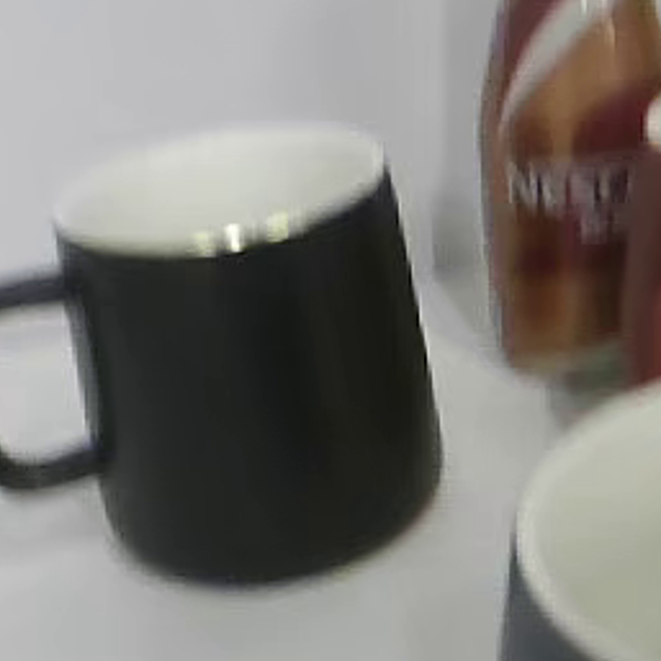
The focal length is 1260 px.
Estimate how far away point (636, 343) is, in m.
0.297
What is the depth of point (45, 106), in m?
0.424
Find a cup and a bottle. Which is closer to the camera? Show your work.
Cup: pixel (232, 276), depth ≈ 27.0 cm
Bottle: pixel (579, 50), depth ≈ 33.1 cm
Depths: 27.0 < 33.1
Closer: cup
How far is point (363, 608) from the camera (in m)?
0.291
